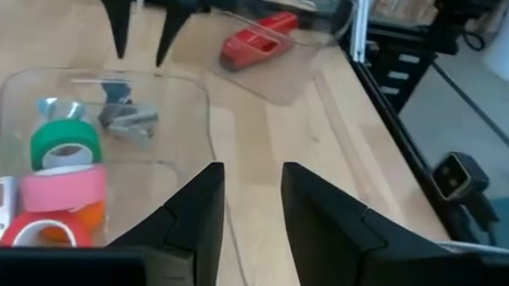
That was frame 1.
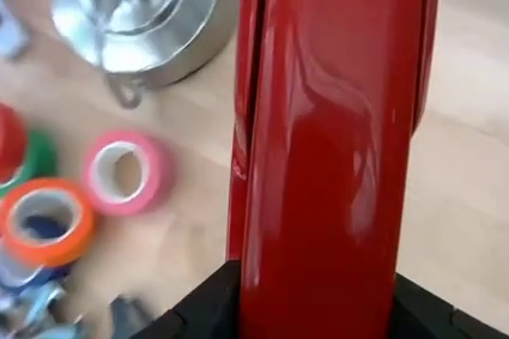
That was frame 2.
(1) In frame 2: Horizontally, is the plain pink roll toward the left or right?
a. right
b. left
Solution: b. left
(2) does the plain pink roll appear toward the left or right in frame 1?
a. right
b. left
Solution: b. left
